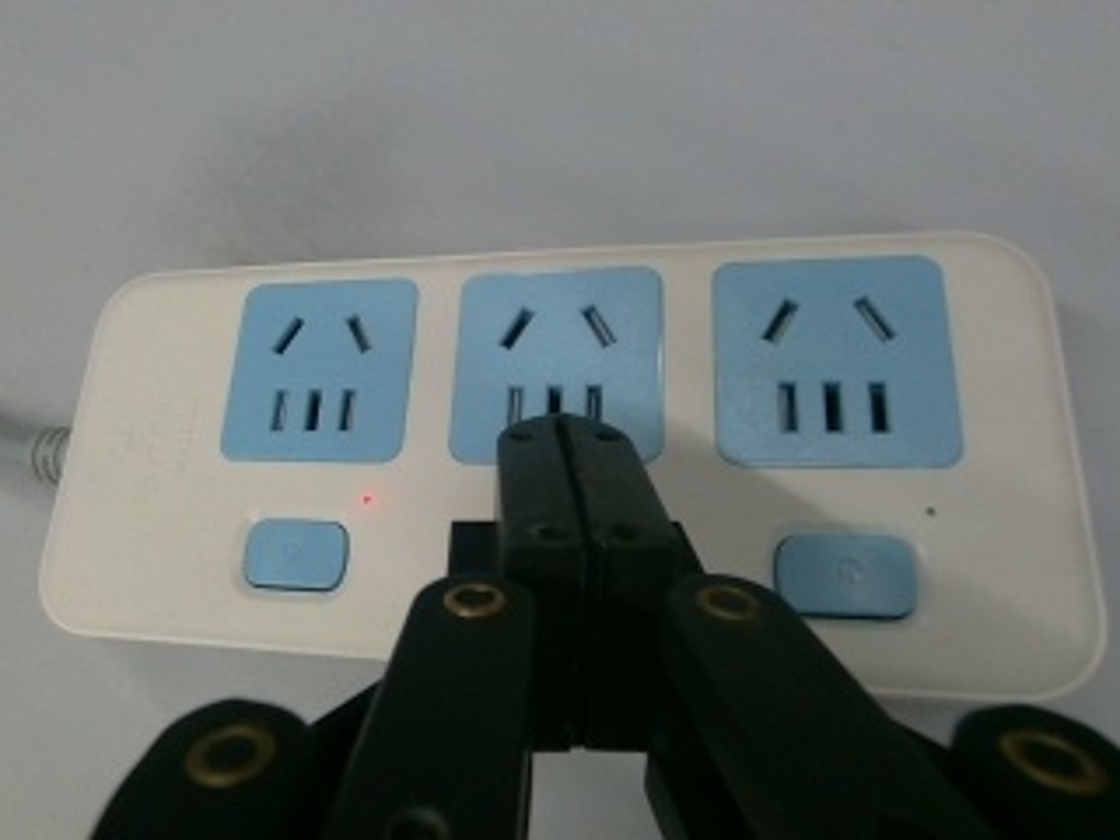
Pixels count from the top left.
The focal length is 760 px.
[request] The power strip near (827, 376) — depth?
A. 18 cm
B. 11 cm
C. 27 cm
[reply] B.
[request] The blue push button near (295, 547) — how wide is it in reality in centimetres? Round it.
[reply] 1 cm
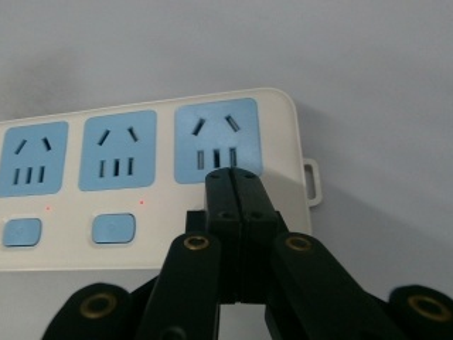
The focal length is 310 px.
[request] The blue push button near (113, 227) — depth?
A. 6 cm
B. 3 cm
C. 12 cm
D. 2 cm
[reply] C.
